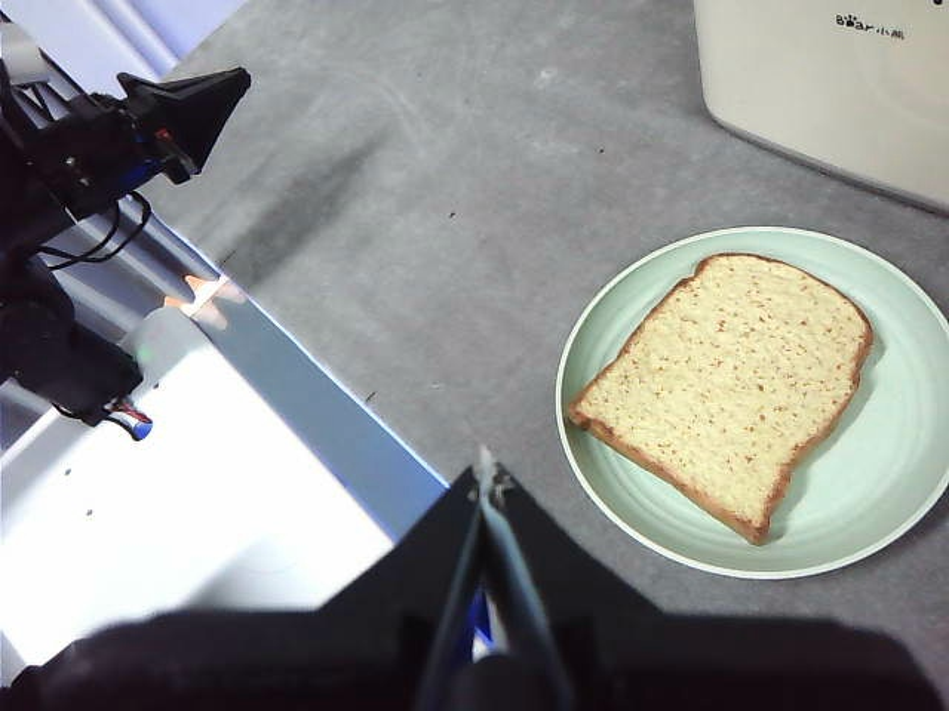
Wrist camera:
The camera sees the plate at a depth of 0.328 m.
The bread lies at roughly 0.354 m from the camera.
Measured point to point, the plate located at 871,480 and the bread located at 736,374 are 0.080 m apart.
